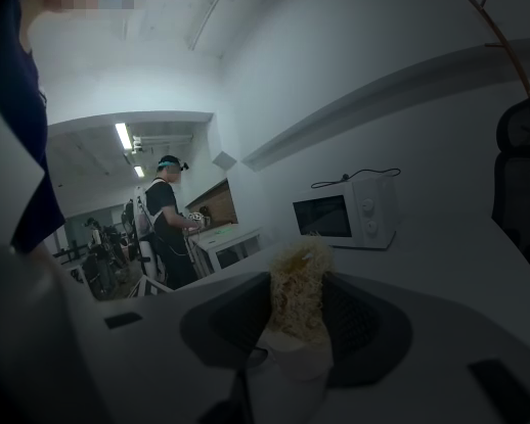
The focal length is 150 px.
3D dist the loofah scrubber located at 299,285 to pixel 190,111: 199 centimetres
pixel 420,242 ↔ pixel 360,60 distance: 92 centimetres
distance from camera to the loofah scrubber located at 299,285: 10 centimetres
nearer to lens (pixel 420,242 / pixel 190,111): pixel 420,242
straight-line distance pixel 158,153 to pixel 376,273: 611 centimetres
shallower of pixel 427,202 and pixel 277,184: pixel 427,202
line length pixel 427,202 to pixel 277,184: 122 centimetres
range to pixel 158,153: 459 centimetres
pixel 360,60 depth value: 48 centimetres
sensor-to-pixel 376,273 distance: 34 centimetres
